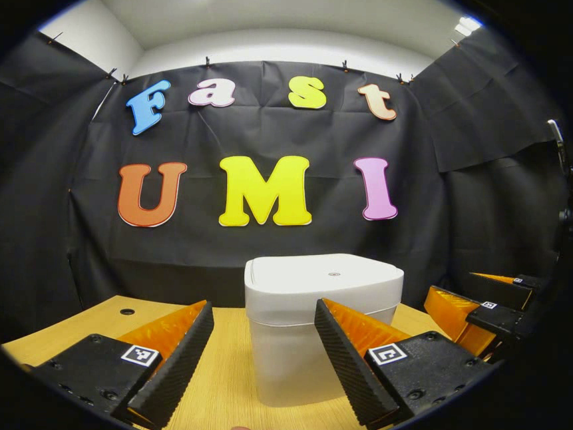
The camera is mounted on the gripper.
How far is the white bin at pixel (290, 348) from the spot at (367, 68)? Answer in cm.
150.8

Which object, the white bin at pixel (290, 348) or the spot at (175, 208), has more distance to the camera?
spot at (175, 208)

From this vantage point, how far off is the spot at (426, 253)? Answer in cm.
77.3

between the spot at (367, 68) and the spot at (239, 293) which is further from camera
spot at (367, 68)

